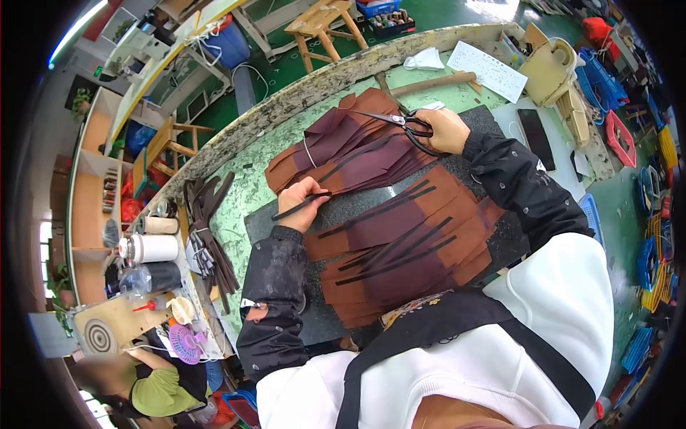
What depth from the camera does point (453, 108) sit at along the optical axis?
1.421 ft

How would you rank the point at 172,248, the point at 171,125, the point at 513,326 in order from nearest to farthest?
the point at 513,326, the point at 172,248, the point at 171,125

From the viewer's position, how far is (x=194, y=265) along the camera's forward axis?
19.43 inches

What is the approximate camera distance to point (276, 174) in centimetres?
46.4

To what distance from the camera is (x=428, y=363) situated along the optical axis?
180mm

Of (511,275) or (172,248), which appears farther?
(172,248)

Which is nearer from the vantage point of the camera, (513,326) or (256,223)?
(513,326)

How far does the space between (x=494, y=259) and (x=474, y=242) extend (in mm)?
69

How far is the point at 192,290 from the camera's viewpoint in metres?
0.509

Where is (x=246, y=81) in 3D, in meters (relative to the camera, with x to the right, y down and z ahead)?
(-0.723, -0.931, 1.184)

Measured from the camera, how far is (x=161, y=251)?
1.624ft

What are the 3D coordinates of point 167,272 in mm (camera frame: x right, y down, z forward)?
(-553, 169, 474)

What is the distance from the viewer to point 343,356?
0.305 meters

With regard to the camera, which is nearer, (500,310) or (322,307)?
(500,310)

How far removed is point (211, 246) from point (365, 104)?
0.527 m

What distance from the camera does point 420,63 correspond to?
0.428 m

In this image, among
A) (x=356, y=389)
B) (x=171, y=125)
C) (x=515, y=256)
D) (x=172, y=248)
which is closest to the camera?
(x=356, y=389)

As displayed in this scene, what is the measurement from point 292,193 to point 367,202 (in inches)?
5.90

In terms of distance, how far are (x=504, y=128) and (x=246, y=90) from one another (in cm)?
146.5

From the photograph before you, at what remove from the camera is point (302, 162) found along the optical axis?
44.2cm

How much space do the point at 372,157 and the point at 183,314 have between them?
2.187 feet

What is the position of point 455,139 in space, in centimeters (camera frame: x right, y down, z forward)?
(16.7, -12.3, 30.8)

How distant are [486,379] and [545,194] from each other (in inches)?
10.03
